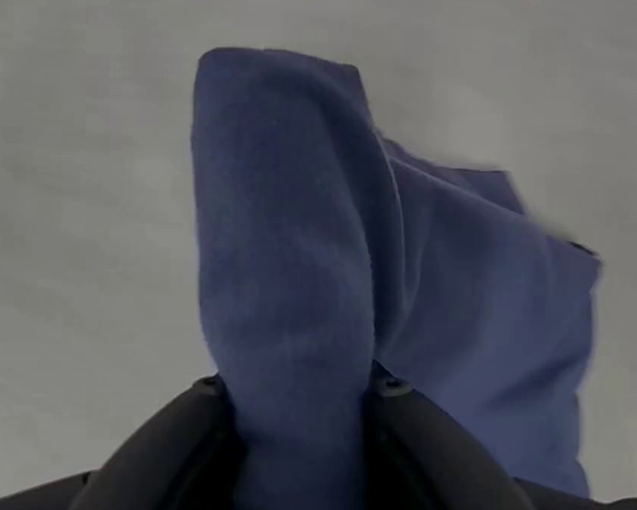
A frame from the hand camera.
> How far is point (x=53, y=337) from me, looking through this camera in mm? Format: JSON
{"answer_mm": 206}
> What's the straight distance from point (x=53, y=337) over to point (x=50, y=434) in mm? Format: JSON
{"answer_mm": 56}
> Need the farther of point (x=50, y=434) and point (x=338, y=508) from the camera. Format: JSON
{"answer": "point (x=50, y=434)"}
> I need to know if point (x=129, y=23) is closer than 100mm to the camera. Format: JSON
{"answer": false}
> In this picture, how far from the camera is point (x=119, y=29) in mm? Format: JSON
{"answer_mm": 236}
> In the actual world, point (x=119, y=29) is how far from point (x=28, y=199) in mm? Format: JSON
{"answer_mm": 127}
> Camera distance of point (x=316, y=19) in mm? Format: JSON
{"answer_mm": 240}
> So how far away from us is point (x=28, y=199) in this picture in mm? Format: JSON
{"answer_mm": 217}
